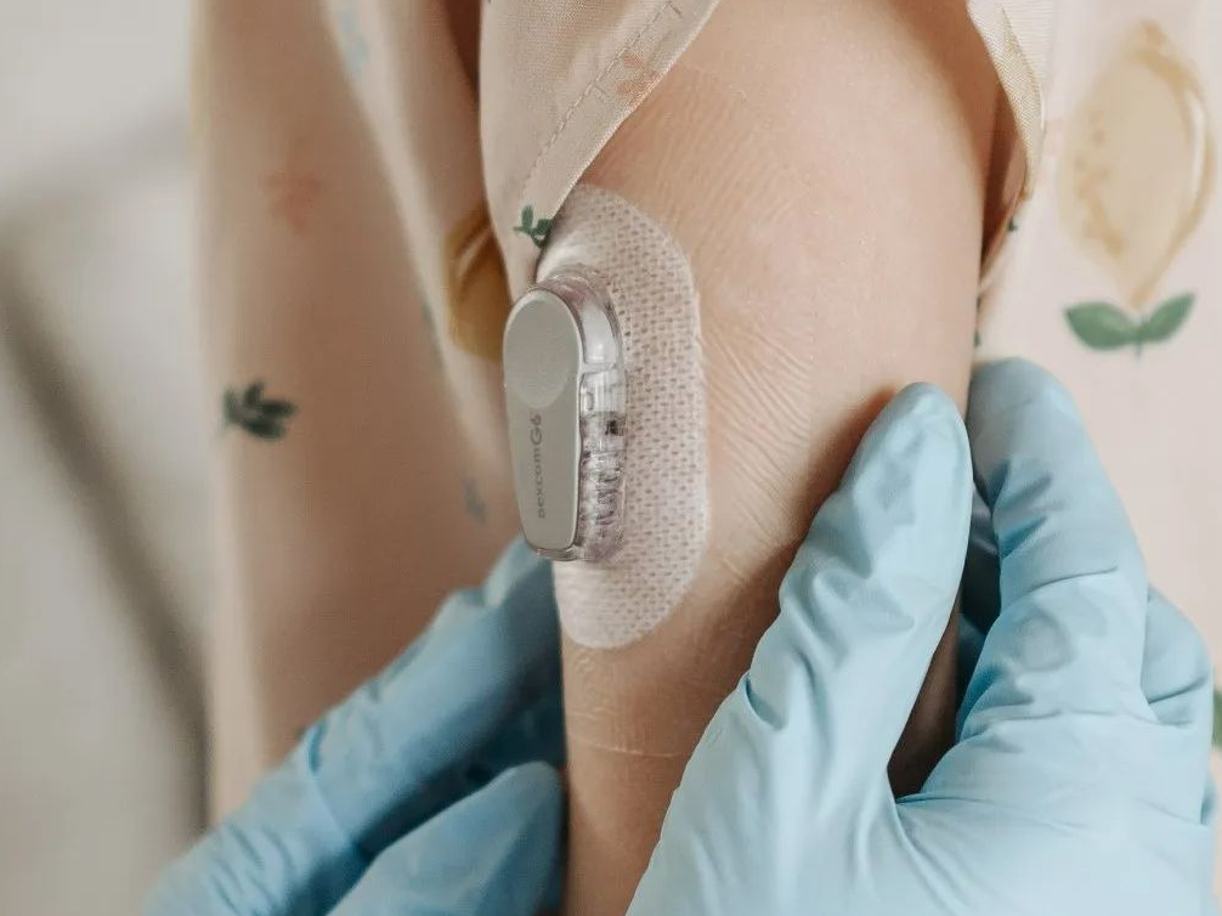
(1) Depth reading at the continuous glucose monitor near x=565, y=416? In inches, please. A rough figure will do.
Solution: I'd say 12 inches.
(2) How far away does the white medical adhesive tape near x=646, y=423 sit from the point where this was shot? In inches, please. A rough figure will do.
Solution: I'd estimate 12 inches.
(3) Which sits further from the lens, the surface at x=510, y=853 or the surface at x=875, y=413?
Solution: That would be the surface at x=510, y=853.
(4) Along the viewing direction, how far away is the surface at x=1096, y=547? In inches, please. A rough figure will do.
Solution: Depth: 13 inches.
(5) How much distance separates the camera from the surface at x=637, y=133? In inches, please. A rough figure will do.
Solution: Estimated at 12 inches.
